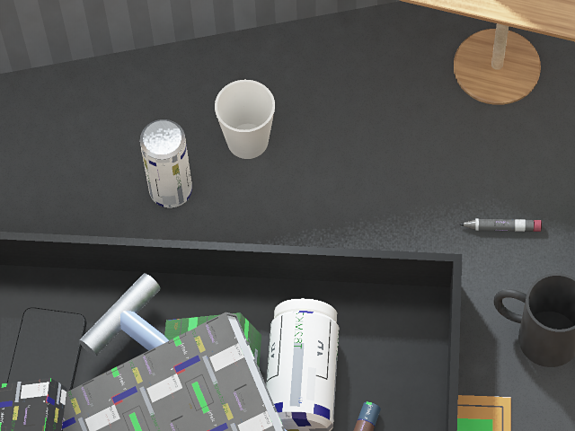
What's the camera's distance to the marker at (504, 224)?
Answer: 2.38 m
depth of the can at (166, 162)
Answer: 2.31 m
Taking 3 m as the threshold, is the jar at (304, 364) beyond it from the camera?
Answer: no
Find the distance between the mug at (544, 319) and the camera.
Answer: 2.34 m
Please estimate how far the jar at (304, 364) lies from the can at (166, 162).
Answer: 0.29 m
